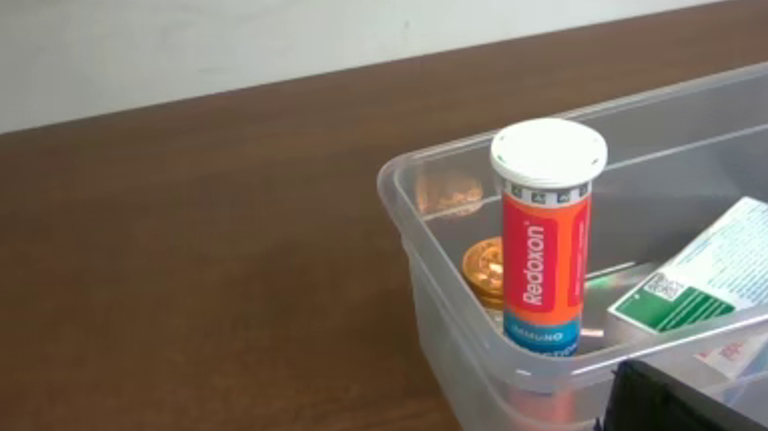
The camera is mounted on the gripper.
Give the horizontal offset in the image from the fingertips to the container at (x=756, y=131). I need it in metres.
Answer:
Right by 0.224 metres.
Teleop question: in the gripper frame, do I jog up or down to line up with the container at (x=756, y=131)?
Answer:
Down.
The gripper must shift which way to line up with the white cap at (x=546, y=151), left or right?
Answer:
Right.
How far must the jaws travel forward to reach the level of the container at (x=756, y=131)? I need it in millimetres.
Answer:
220 millimetres.
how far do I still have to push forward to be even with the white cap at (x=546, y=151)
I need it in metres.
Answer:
0.117 metres.
